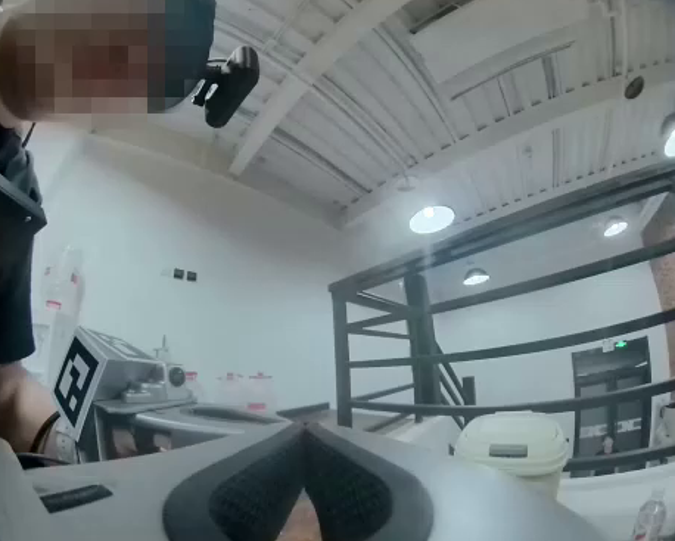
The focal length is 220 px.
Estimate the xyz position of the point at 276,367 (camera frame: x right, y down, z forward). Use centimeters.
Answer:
(-63.2, 101.2, 212.0)

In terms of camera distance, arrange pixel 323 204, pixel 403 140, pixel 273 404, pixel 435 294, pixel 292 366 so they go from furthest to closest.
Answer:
1. pixel 435 294
2. pixel 323 204
3. pixel 403 140
4. pixel 292 366
5. pixel 273 404

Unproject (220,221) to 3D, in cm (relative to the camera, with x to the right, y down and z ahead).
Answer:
(-129.2, -58.1, 231.0)

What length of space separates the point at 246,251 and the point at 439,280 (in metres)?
4.608

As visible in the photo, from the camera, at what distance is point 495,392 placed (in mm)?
3293

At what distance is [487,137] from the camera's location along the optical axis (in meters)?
2.513

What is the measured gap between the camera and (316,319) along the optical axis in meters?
2.761

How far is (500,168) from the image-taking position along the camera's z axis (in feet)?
10.300

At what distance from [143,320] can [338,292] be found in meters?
1.675

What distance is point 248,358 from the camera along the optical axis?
6.395 ft

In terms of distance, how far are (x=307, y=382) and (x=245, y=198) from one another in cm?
238.2

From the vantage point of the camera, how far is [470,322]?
4.269 m

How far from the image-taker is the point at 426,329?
1.783 metres

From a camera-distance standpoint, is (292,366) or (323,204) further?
(323,204)

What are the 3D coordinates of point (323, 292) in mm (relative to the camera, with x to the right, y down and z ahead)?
(-188, 297, 3014)

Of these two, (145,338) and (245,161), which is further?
(245,161)

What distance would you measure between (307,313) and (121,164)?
9.038ft

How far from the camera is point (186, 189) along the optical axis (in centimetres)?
214.5

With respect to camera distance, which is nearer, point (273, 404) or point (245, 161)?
point (273, 404)

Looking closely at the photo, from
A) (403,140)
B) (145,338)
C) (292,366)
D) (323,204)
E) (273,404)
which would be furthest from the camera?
(323,204)

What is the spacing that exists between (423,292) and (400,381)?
2.130 meters

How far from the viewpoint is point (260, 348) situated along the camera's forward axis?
207.9 centimetres

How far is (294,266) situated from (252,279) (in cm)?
63.0
